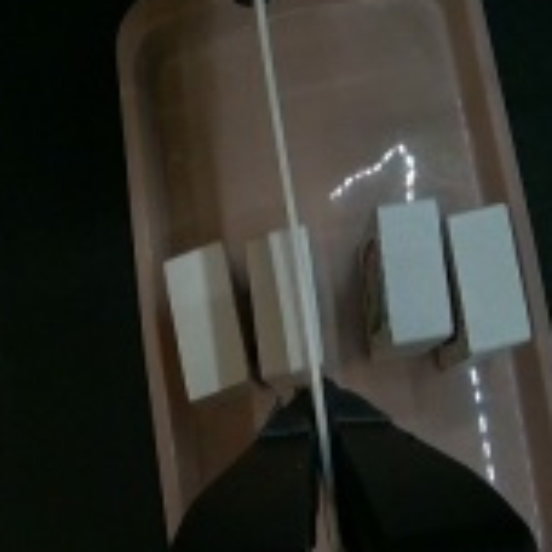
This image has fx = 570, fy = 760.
Which of the two, pixel (85, 128) or pixel (404, 230), is further from the camera?

pixel (85, 128)

Pick the nearer of pixel (56, 30) and pixel (495, 372).

pixel (495, 372)

What's the distance from my viewpoint to pixel (521, 168)? I need it in meters.

about 0.232 m

depth from camera for pixel (99, 121)
I need it in meters.

about 0.246 m

